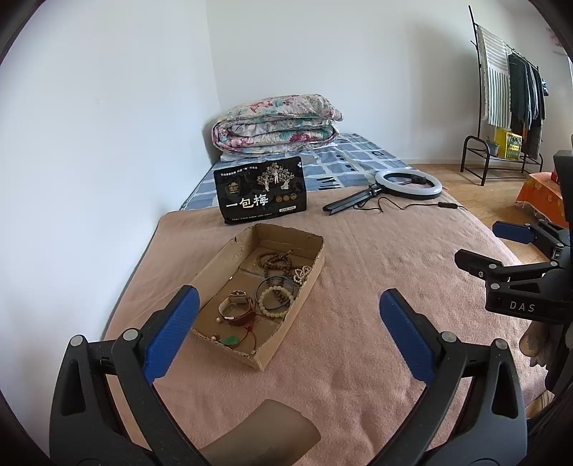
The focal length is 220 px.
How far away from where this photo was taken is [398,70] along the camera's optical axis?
1313 millimetres

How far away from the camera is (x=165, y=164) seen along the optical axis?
700mm

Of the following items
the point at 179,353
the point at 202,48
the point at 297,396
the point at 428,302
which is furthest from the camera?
the point at 202,48

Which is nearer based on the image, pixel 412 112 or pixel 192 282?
pixel 192 282

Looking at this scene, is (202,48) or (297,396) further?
(202,48)

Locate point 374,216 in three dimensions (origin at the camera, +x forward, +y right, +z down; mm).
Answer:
(554, 231, -25)

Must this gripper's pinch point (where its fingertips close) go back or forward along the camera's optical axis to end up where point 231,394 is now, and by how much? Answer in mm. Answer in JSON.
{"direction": "forward", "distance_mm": 102}

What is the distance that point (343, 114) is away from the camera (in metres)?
1.54

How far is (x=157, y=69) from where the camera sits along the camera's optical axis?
0.57 m

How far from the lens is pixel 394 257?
41.8 centimetres

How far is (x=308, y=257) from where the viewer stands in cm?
44.6

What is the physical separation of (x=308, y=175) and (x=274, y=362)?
2.446ft

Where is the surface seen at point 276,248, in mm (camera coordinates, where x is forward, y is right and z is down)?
(477, -24, 49)

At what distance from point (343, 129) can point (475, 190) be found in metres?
1.20

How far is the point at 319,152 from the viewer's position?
1.15 meters

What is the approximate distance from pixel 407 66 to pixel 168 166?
6.250 feet

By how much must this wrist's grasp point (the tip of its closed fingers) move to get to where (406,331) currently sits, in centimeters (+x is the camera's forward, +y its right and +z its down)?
(-5.7, 4.9, 0.9)

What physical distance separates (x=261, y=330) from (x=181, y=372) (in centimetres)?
15.1

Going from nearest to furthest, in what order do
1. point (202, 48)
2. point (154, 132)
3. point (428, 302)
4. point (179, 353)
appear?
point (179, 353), point (428, 302), point (154, 132), point (202, 48)

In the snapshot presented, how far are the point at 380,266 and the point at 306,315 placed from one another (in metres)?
0.18

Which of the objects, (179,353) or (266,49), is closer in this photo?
(179,353)

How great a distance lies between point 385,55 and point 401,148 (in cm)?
85.4

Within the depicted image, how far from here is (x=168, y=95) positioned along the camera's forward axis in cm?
68.7

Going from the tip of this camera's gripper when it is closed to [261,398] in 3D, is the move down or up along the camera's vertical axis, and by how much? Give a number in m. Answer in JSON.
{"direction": "down", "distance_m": 0.194}

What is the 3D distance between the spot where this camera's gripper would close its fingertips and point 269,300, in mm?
255

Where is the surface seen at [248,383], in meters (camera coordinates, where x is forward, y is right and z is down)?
(0.248, -0.055, 0.218)

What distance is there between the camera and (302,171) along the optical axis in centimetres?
57.9
